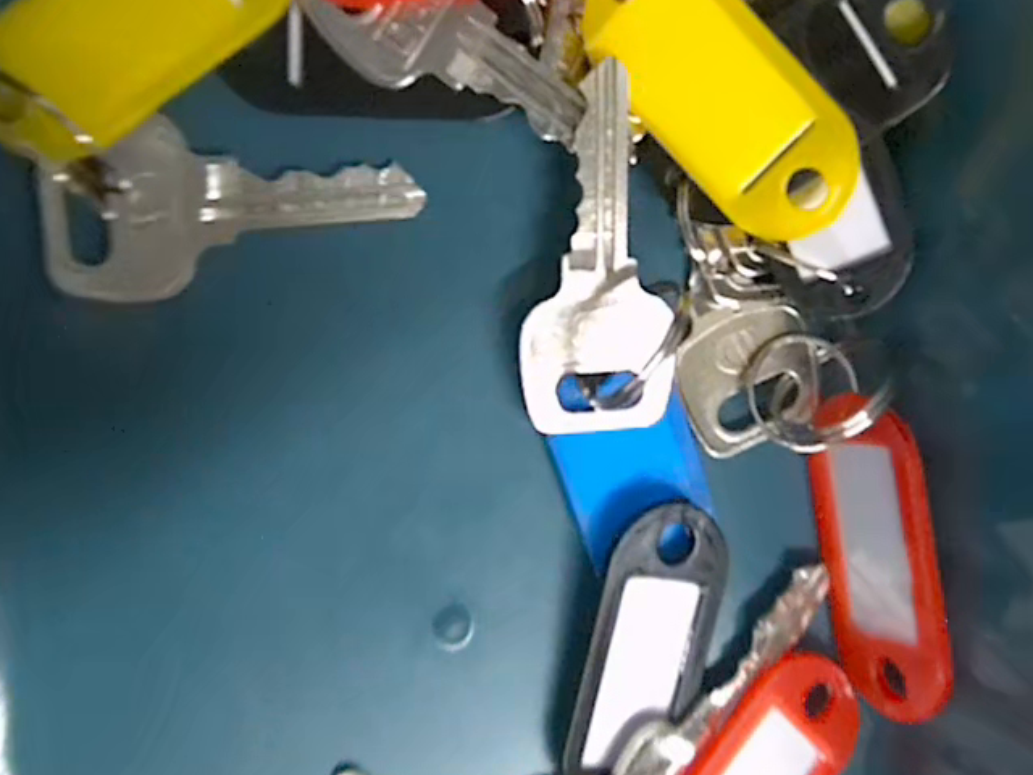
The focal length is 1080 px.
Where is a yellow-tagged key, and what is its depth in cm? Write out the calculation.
Location: (744, 118)
Endpoints: (664, 145), (779, 42)
Size in the image = √((779 − 664)² + (145 − 42)²) = 154 px
True size ≈ 2.1 cm
Distance from the camera = focal length × true size / size in the image = 1080 × 2.1 / 154 = 14.7 cm
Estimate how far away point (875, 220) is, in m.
0.164
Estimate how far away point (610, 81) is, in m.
0.157
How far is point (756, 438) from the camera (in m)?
0.176
